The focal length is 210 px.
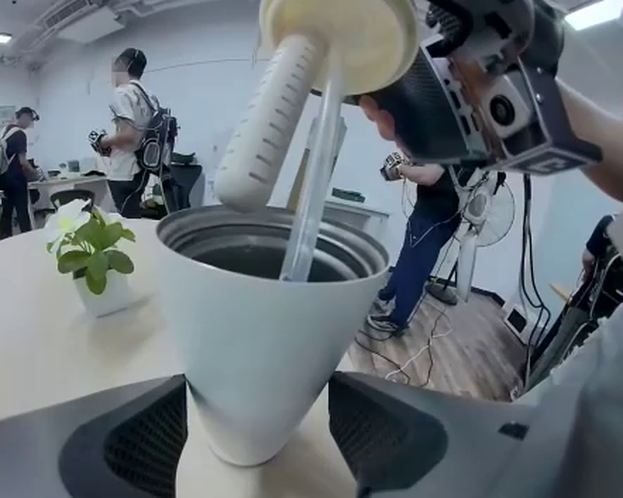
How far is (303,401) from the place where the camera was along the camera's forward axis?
0.267ft

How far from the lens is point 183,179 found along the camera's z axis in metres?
1.962

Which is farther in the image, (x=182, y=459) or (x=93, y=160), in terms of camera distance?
(x=93, y=160)

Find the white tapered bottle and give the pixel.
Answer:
(267,326)

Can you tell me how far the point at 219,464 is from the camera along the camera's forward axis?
0.336ft

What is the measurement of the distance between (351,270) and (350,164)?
2454mm

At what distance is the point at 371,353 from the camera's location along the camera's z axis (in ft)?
4.252

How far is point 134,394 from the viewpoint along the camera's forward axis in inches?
1.67

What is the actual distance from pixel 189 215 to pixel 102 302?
243 millimetres

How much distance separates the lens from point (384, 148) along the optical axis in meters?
2.285

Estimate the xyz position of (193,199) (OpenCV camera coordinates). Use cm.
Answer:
(-135.4, -62.0, 223.1)

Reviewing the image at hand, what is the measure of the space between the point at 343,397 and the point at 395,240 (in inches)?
108.43

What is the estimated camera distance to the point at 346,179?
7.800 feet

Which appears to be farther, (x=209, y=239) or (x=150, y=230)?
(x=150, y=230)

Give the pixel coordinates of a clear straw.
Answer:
(312, 185)

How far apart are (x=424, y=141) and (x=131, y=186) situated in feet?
5.280

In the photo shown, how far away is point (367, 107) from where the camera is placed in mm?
141

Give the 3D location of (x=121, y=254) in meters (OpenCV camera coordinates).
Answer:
(-0.208, 0.001, 0.176)

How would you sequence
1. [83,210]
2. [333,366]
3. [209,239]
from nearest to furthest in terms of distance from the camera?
[333,366], [209,239], [83,210]

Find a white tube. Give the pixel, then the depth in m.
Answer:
[267,129], 0.065 m
